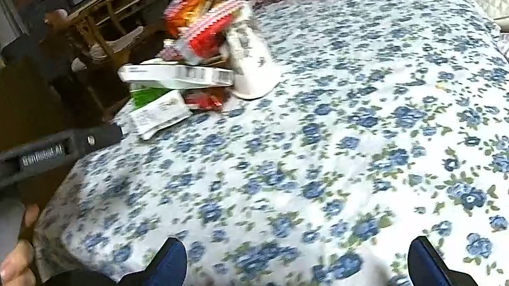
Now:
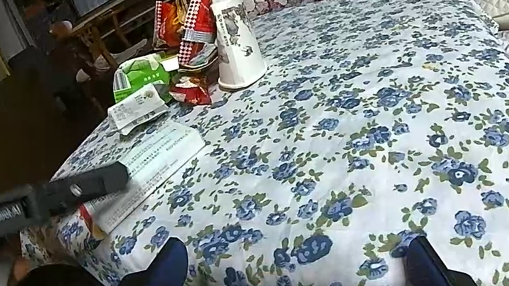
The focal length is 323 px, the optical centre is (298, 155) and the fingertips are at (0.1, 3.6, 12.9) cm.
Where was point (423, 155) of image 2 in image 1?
[439, 178]
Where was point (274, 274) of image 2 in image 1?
out of view
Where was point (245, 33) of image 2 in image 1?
[257, 45]
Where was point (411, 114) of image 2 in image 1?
[427, 137]
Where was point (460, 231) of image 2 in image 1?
[471, 251]
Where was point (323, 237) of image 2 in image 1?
[355, 255]
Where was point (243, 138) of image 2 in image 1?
[267, 153]
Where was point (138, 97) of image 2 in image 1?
[161, 104]
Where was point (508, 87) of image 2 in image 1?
out of view
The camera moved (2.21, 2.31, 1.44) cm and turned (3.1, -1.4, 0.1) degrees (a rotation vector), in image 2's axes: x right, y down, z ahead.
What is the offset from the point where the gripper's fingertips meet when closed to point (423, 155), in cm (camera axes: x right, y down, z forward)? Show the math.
In image 1: (439, 178)
Lens distortion: small
Corrected for the turn = (439, 178) rotated by (-3.1, 1.4, -0.1) degrees = (449, 196)
Disparity in y = 196 - 155 = 41 px
Pixels from centre = 196 - 155 = 41 px
Depth = (focal length * move down - pixels from centre * move ahead) / disparity = (323 * 2.31 - 41 * 1.44) / 41 = (746.13 - 59.04) / 41 = 687.09 / 41 = 16.8 cm
Right of the camera: about 6.9 cm
Down from the camera: about 0.0 cm
From the fingertips = (right, down, depth) - fingertips = (6.9, 0.0, 16.8) - (0.1, 3.6, 12.9) = (6.8, -3.6, 3.9) cm
Between the fingers? no
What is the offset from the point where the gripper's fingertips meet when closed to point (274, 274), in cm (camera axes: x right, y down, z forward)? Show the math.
In image 1: out of view, so can't triangulate
Depth: about 13.6 cm
Right of the camera: about -1.1 cm
Down from the camera: about 5.3 cm
From the fingertips = (right, down, depth) - fingertips = (-1.1, 5.3, 13.6) - (0.1, 3.6, 12.9) = (-1.2, 1.7, 0.7) cm
Between the fingers? maybe
